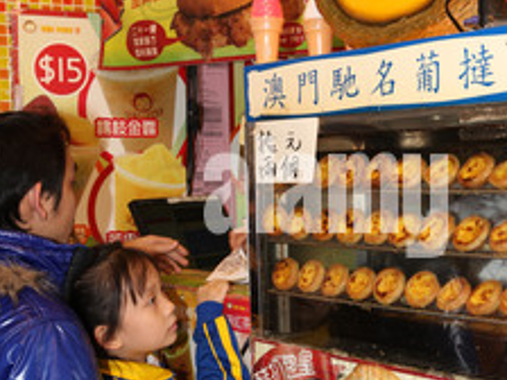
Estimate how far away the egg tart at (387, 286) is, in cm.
238.3
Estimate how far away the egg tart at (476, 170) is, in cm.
211.1
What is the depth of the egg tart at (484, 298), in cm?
209.8
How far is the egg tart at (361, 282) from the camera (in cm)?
245.9
